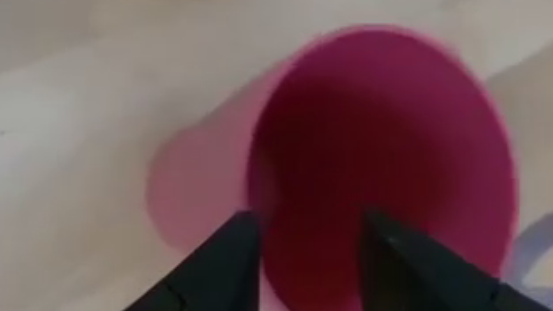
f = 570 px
Check the photo: how much farther is the surface at (158, 200) than the surface at (437, 276)? Answer in centimeters. No need to be exact. Reply in plain English.
Answer: The surface at (158, 200) is more remote from the camera than the surface at (437, 276) by 16 cm.
is the surface at (230, 32) behind the surface at (43, 108) depth-wise
Write 1 for yes and 0 for no.
Answer: 1
How far into the scene is the surface at (119, 216), counting from the camera? Answer in centimeters. No need to be exact. Reply in plain English.
Answer: Measured from the camera, the surface at (119, 216) is 24 cm away.
Between the surface at (437, 276) and the surface at (119, 216), how far is it? Answer in centimeters. No need to be exact. Reply in plain English.
Answer: The surface at (437, 276) lies at a distance from the surface at (119, 216) of about 18 cm.
The surface at (124, 124) is how far from the surface at (230, 32)? Answer in centimeters. No need to be exact. Reply in plain English.
Answer: The distance separating the surface at (230, 32) and the surface at (124, 124) is roughly 7 cm.
In this picture, how far from the camera is the surface at (174, 290)? Answer in centimeters. No need to be exact. Reply in plain English.
Answer: Along the camera's viewing axis, the surface at (174, 290) is 7 cm out.
Could you estimate how far the surface at (124, 124) is from the camera? Answer in centimeters. No need to be exact. Reply in plain English.
Answer: Seen from the camera, the surface at (124, 124) lies at a depth of 24 cm.
